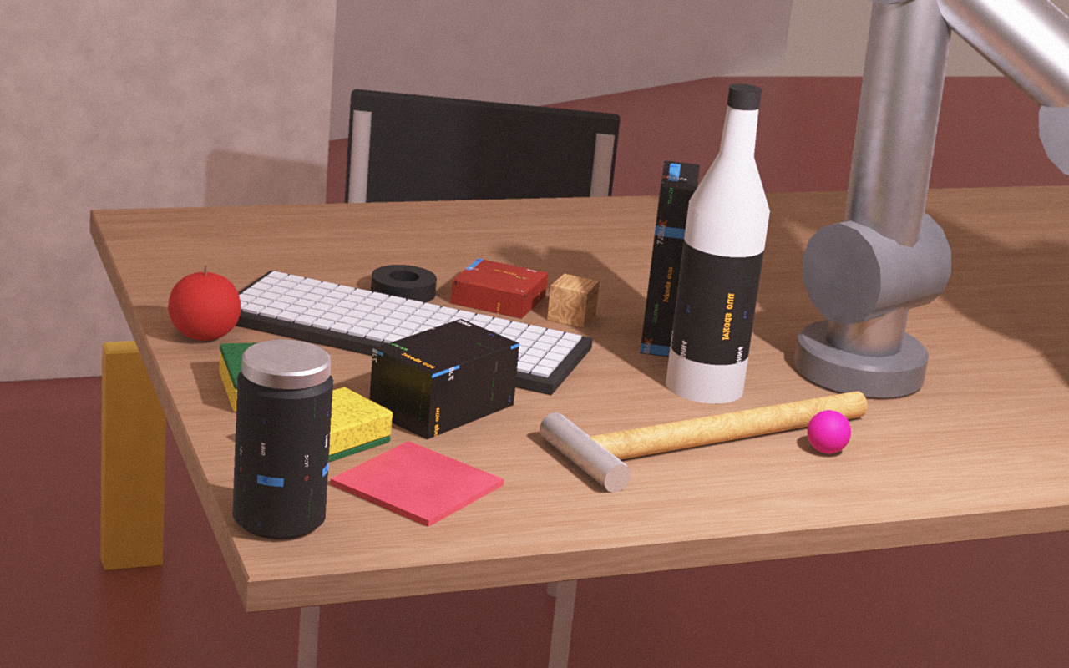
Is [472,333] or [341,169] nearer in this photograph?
[472,333]

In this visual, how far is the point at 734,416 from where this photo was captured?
1.745 m

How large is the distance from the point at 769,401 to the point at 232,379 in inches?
20.37

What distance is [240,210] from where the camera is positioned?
2.220 meters

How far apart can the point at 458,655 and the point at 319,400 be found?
167.0 centimetres

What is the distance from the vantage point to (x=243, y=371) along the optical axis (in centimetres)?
146.9

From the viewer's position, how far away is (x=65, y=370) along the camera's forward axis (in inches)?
153.43

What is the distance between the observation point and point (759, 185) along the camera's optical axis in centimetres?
177.5

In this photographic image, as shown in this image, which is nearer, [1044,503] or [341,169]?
[1044,503]

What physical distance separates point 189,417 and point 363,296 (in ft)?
1.034

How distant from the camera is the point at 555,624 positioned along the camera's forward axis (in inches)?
112.65

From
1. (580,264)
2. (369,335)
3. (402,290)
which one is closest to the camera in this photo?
(369,335)

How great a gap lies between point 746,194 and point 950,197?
33.50 inches

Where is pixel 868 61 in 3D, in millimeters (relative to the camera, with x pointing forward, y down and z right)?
(1808, -258, 317)

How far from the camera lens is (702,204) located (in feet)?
5.813

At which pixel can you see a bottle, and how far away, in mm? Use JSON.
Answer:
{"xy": [721, 265], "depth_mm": 1777}

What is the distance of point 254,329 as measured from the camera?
6.206 ft

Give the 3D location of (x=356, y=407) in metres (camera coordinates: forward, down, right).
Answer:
(1.675, 0.065, -0.156)
